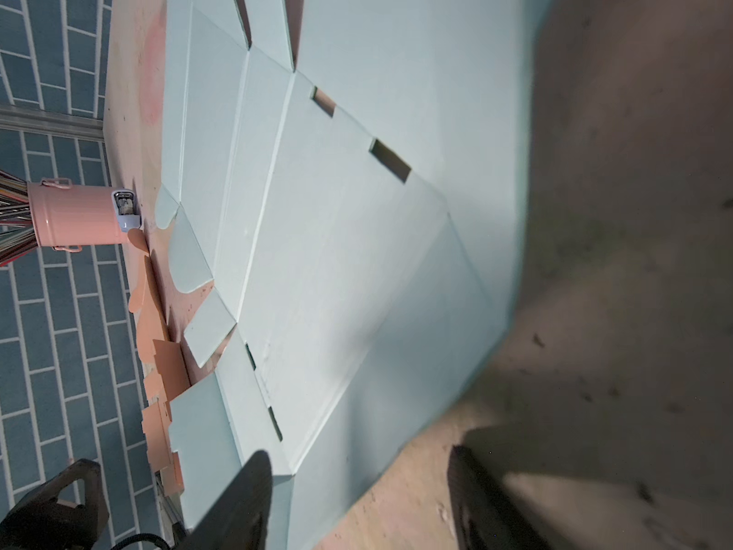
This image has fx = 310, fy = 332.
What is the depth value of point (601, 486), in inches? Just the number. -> 2.7
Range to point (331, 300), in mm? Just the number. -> 116
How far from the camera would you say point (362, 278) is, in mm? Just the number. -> 104
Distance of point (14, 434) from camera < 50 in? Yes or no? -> Yes.
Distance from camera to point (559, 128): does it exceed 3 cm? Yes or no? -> Yes.
